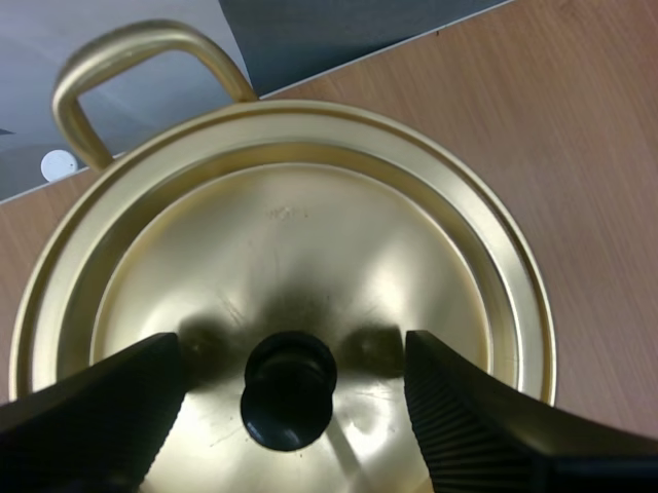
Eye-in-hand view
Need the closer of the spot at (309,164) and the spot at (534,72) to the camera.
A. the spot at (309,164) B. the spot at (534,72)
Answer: A
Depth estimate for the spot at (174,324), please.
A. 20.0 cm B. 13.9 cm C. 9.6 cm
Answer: B
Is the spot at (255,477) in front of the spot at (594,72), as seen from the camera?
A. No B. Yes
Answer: B
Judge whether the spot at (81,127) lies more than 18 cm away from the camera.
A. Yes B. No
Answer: B
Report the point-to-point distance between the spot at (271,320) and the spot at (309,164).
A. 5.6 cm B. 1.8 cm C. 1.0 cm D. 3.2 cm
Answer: A
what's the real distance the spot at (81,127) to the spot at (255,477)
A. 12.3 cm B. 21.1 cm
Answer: A
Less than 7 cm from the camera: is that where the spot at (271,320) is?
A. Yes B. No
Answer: B
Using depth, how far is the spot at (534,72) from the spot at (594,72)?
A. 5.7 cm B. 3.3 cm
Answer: B
